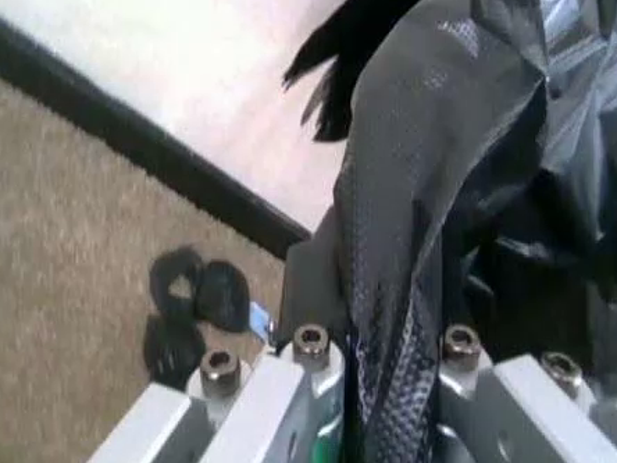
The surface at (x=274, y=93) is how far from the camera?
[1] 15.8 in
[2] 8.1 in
1
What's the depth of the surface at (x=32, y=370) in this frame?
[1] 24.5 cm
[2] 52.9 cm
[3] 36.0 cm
3
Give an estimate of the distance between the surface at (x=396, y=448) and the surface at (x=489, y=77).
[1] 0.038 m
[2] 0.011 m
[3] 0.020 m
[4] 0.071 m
4
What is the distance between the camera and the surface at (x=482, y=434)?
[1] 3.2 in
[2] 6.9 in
1
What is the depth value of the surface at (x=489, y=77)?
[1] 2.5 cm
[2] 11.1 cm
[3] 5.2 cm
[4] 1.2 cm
2
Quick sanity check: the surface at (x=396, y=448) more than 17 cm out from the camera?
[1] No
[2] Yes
1
